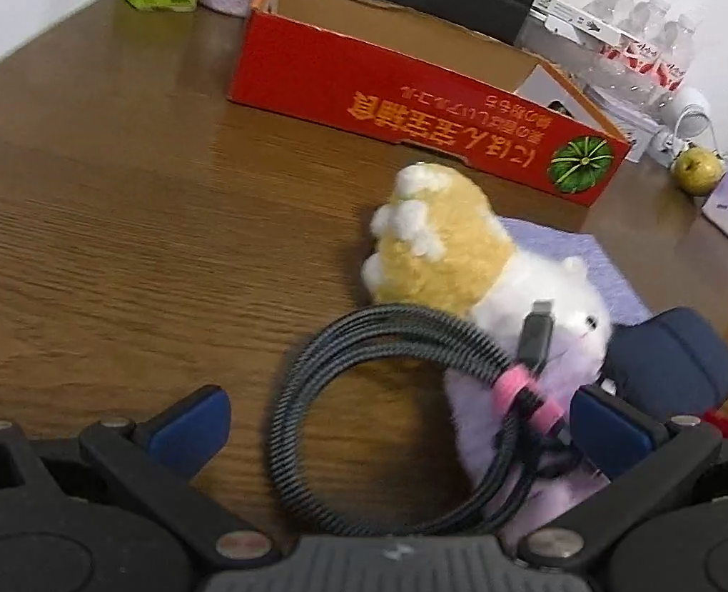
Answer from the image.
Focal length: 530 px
Q: Give the depth of pixel (429, 238) relative to the camera.
a. 14.7 inches
b. 8.1 inches
A: b. 8.1 inches
Q: Depth-wise, which is further back, pixel (352, 398) or pixel (611, 216)?
a. pixel (611, 216)
b. pixel (352, 398)
A: a. pixel (611, 216)
Q: Depth of pixel (704, 244) from the viewer?
a. 19.6 inches
b. 65.7 inches
c. 43.9 inches
d. 29.3 inches
A: a. 19.6 inches
